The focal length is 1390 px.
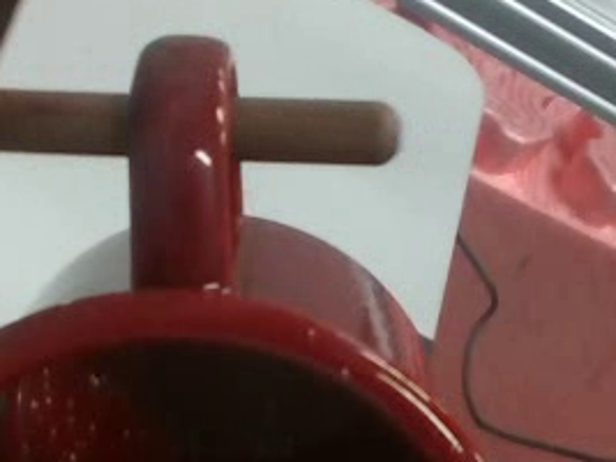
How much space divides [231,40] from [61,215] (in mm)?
149

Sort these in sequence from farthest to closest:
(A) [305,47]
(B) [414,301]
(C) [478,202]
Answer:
(C) [478,202] → (A) [305,47] → (B) [414,301]

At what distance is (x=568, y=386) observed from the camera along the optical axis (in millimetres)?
1249

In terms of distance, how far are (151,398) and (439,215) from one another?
0.44 meters

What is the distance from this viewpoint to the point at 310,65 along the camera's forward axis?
0.68 m

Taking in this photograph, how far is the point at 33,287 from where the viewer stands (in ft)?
1.75

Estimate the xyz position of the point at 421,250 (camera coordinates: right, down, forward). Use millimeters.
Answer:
(52, 9, 640)

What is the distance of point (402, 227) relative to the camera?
64.4 cm

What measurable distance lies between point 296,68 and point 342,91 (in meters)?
0.03

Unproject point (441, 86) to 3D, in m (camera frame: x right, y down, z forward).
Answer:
(0.068, -0.073, 0.718)

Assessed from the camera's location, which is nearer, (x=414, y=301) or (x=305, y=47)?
(x=414, y=301)

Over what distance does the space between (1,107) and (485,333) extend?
1054 millimetres

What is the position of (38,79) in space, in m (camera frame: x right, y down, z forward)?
(-0.115, -0.064, 0.599)

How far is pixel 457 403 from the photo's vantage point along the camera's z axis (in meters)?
1.29

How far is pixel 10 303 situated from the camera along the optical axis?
20.70 inches

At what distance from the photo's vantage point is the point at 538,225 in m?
1.13

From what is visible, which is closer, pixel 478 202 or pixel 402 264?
pixel 402 264

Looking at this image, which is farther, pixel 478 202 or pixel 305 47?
pixel 478 202

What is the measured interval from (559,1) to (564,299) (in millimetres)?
329

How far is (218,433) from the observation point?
0.23 m

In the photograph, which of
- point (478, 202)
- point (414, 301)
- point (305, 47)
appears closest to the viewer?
point (414, 301)

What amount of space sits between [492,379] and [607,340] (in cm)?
11.7

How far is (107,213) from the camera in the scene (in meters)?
0.57
